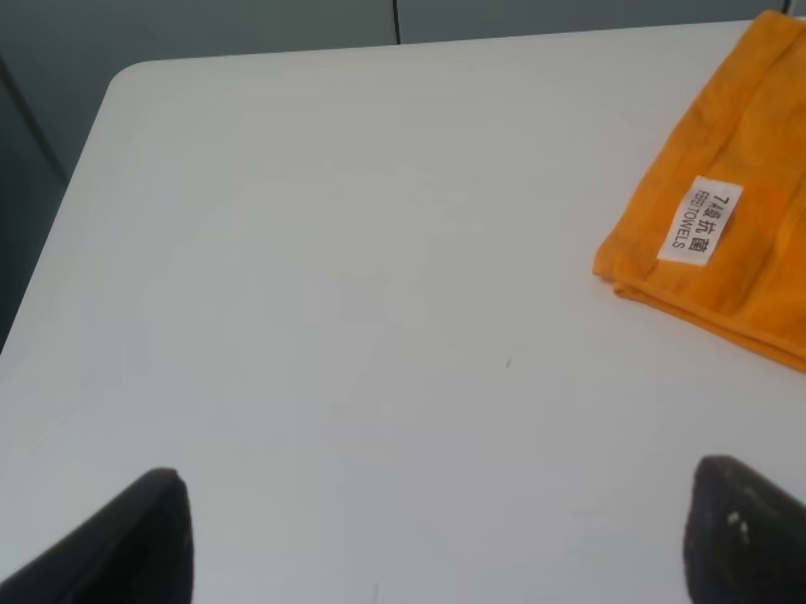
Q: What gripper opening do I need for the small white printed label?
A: 3.1cm
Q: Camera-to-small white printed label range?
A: 50.7cm
